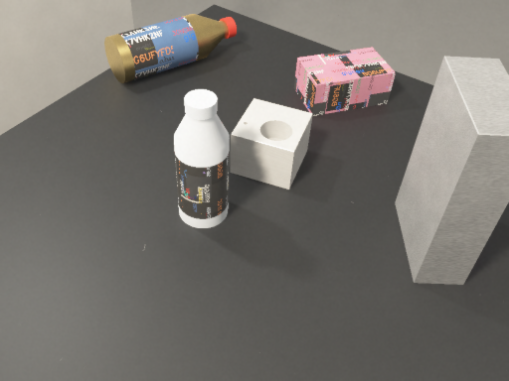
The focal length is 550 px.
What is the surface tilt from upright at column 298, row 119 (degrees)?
90°
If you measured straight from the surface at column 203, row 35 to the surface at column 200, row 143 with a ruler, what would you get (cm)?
32.2 centimetres
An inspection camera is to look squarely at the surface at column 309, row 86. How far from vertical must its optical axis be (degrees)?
90°
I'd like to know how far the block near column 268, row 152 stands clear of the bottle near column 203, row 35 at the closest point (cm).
16.7 centimetres
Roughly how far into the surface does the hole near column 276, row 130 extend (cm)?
2.7 centimetres
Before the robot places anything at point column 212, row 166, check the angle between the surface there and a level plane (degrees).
90°
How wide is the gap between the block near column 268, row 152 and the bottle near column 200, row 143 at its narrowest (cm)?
4.1 centimetres
